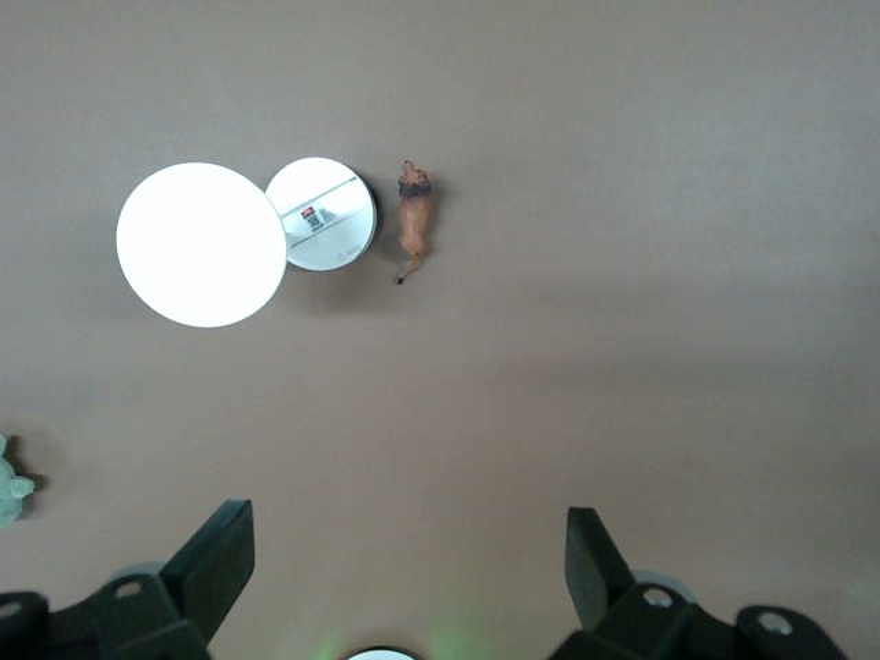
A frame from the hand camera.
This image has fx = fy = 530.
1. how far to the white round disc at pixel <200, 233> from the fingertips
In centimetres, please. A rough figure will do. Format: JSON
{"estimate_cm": 31}
